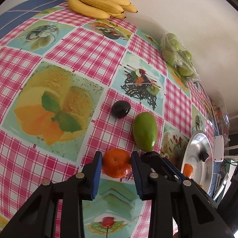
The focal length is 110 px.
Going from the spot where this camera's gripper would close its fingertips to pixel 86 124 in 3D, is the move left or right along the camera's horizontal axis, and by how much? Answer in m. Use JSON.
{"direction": "left", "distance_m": 0.037}

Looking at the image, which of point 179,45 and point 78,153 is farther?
point 179,45

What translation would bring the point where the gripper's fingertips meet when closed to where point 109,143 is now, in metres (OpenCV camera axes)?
(-0.008, -0.009, 0.021)

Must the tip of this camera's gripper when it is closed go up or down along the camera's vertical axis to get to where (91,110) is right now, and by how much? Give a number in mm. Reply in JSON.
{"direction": "up", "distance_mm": 54}

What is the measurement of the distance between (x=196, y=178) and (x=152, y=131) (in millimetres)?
252

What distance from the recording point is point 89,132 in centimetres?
14.0

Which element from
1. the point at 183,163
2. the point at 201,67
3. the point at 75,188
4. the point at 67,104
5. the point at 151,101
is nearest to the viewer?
the point at 75,188

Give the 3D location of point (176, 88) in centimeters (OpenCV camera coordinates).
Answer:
(15.7, -8.5, 27.2)

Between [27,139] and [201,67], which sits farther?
[201,67]

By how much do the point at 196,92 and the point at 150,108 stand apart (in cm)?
31.8

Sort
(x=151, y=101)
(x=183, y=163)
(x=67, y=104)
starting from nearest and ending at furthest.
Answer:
(x=67, y=104), (x=183, y=163), (x=151, y=101)

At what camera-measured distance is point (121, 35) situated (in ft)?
0.77

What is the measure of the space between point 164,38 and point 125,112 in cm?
31.0

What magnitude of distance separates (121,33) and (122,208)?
1.243 ft

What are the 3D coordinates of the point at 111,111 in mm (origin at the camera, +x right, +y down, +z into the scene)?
(-10, -10, 163)

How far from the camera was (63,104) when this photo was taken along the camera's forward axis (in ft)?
0.43

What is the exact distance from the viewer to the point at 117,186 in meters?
0.14

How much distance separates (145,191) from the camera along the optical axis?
63 millimetres

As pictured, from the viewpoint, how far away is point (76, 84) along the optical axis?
0.484 ft

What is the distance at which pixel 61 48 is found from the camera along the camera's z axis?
15.0 cm

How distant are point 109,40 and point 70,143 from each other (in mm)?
223

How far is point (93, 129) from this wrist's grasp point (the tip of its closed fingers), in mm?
44

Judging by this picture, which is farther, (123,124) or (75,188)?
(123,124)

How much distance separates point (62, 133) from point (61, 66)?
0.10 metres

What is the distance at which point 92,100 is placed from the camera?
15.4cm

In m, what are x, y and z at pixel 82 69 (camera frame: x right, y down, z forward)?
(-0.057, -0.079, 0.158)

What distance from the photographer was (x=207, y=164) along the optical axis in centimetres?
25.7
